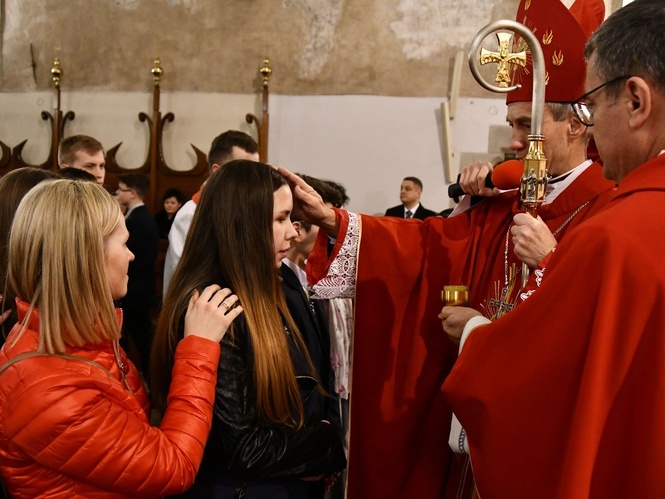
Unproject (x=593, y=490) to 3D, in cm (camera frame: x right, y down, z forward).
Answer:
(46, 42, 119)

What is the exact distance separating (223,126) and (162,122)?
0.70 meters

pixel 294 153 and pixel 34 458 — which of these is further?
pixel 294 153

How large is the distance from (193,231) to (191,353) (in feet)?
1.42

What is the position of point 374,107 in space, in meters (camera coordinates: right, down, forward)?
(0.47, -1.61, 7.65)

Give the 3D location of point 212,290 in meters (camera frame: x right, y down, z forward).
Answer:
(-0.31, 0.11, 1.77)

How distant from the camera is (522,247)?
1.74 meters

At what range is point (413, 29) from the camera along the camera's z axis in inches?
299

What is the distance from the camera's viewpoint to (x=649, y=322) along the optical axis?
113 cm

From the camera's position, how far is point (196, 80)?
7.87 m

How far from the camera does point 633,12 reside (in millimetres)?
1278

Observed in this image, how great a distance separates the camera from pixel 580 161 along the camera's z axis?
2100mm

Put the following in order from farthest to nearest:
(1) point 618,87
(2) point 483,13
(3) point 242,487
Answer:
(2) point 483,13 → (3) point 242,487 → (1) point 618,87

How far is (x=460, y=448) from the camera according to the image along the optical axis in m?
1.83

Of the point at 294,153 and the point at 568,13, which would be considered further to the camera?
the point at 294,153

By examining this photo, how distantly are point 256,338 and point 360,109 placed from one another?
619cm

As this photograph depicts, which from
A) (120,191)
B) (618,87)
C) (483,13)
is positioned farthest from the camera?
(483,13)

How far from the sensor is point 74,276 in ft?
5.01

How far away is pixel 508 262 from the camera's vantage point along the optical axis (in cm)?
210

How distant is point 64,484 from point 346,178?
645 centimetres

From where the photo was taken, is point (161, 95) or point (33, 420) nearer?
point (33, 420)

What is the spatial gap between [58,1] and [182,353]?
7.64 metres

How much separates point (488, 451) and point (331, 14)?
23.2 ft
